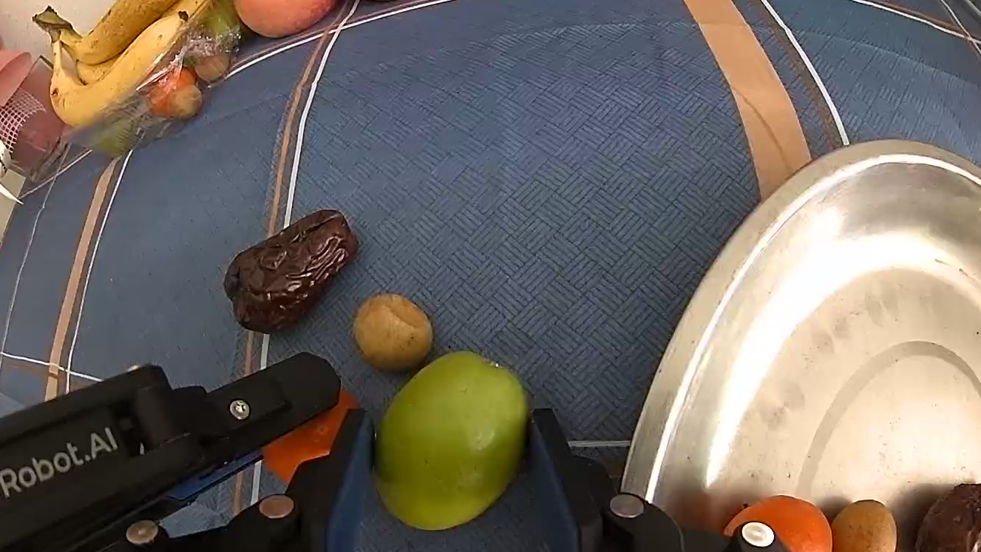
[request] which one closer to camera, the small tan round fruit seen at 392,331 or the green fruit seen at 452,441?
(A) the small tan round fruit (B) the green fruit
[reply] B
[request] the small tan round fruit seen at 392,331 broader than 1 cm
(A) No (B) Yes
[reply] B
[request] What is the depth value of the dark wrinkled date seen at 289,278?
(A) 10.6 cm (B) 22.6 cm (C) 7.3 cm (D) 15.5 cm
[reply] D
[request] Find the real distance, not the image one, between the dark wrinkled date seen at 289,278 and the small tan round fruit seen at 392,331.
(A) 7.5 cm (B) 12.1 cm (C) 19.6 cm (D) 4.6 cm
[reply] D
